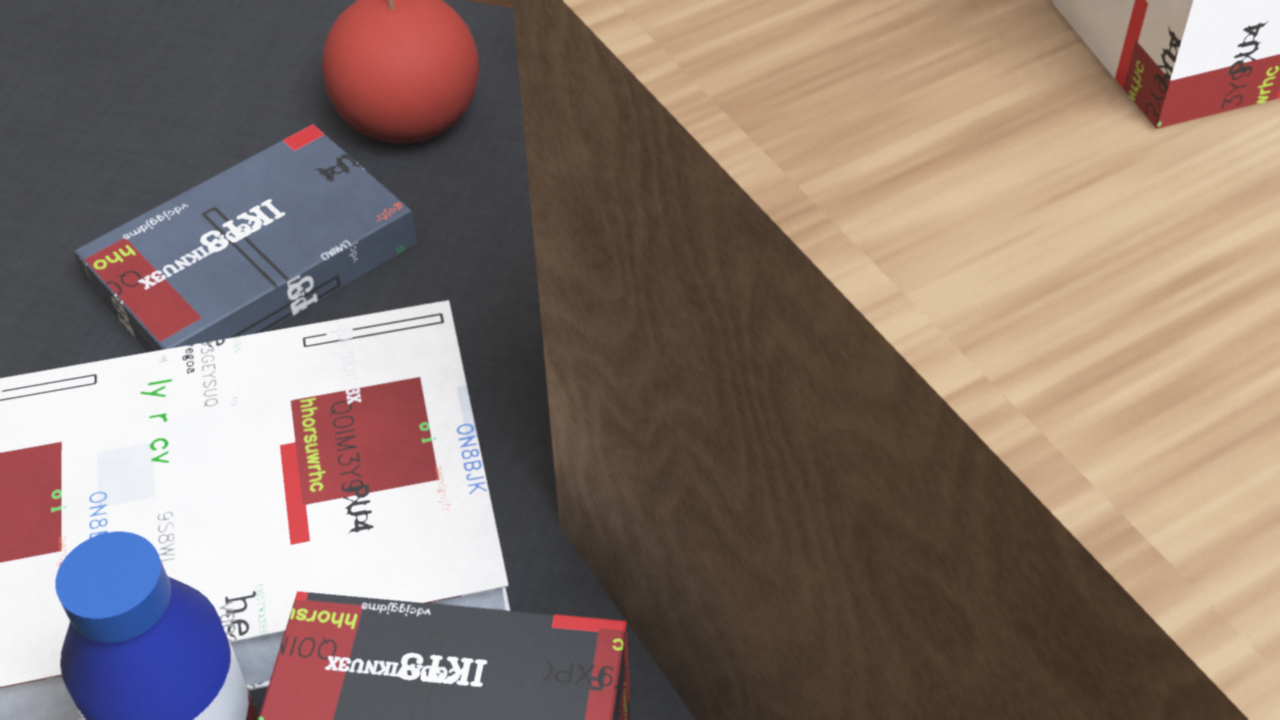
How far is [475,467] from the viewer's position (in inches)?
24.32

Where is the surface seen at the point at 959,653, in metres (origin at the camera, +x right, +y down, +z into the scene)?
(0.073, 0.067, 0.375)

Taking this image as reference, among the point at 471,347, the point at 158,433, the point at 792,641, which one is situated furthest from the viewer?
the point at 471,347

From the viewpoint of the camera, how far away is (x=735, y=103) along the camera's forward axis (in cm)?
39.5

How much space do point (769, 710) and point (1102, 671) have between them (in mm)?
200

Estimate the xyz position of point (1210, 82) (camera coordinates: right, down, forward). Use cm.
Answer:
(13.1, -6.4, 37.9)

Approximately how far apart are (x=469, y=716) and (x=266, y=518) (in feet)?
0.512

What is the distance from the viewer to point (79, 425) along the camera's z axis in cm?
63.4

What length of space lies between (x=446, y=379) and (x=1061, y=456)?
14.19 inches

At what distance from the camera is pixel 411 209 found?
0.759m

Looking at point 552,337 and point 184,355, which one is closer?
point 552,337

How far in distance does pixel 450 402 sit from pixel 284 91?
9.97 inches

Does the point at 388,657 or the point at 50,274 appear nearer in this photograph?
the point at 388,657

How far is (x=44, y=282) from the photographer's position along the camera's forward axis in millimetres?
732

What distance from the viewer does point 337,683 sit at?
491 millimetres

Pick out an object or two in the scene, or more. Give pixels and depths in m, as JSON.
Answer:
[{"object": "bottle", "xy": [143, 638], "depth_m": 0.479}]

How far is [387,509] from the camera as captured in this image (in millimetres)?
606

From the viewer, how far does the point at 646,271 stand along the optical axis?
17.64 inches
